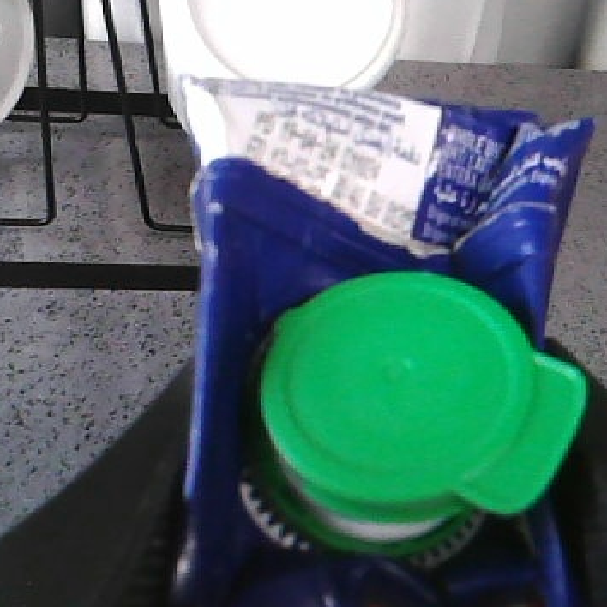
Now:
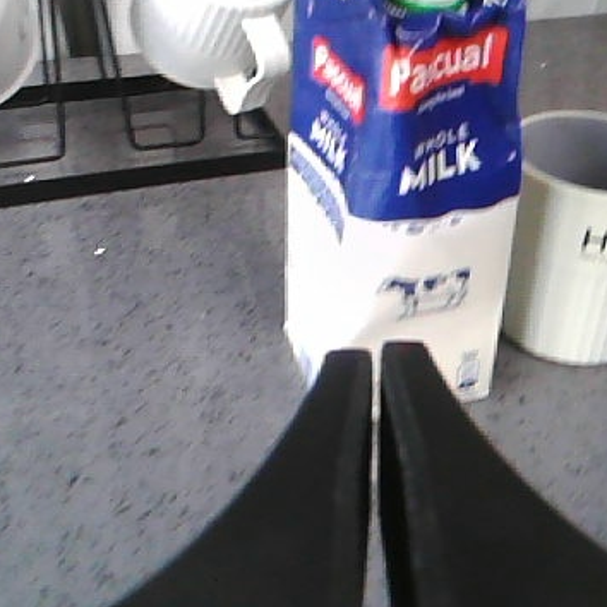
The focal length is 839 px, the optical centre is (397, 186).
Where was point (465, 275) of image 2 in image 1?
out of view
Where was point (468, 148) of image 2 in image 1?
out of view
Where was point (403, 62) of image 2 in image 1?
out of view
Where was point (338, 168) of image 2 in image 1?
out of view
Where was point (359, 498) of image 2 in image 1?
on the gripper
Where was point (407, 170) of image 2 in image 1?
out of view
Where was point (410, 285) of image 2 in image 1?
out of view
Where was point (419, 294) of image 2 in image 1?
out of view
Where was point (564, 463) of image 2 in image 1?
out of view
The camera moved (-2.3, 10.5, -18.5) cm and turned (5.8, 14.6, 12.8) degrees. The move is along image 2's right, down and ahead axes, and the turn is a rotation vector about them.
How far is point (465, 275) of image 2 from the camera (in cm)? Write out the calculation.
Match in image 1: out of view, so can't triangulate
Estimated depth ≈ 31.8 cm
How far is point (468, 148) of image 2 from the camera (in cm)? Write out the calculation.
Match in image 1: out of view, so can't triangulate
Estimated depth ≈ 29.0 cm
